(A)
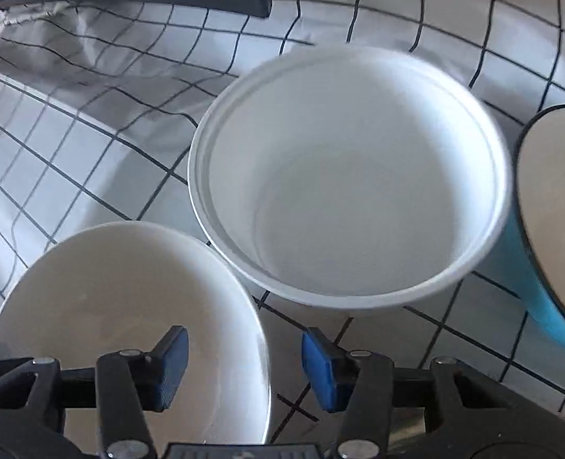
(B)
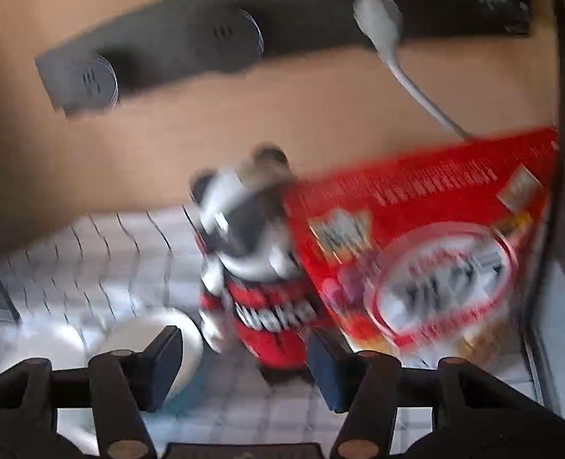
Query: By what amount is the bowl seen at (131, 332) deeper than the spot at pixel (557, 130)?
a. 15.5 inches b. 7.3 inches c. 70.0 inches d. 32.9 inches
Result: b
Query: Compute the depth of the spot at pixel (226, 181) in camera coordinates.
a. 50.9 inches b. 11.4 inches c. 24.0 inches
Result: b
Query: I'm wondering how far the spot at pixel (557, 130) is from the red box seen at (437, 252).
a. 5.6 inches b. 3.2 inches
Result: a
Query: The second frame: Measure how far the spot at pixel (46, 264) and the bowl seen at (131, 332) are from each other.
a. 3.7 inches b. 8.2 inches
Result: b
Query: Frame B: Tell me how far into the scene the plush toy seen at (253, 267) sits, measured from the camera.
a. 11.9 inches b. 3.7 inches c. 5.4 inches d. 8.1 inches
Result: a
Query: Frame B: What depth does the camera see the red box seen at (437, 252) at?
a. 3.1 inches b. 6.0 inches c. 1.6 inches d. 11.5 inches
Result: d
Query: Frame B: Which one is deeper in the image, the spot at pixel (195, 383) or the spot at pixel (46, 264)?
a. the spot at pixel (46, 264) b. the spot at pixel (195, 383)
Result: a
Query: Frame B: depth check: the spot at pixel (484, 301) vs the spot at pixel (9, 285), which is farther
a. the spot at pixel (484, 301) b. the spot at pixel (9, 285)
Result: b
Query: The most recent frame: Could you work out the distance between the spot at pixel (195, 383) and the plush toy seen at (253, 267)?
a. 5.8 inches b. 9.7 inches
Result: a
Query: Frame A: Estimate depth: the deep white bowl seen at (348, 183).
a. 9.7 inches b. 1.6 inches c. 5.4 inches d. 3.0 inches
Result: a
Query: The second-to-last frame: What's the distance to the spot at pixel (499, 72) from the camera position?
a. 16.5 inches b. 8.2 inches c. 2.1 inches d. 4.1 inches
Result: b
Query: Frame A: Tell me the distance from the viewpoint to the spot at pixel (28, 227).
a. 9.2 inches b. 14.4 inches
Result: a
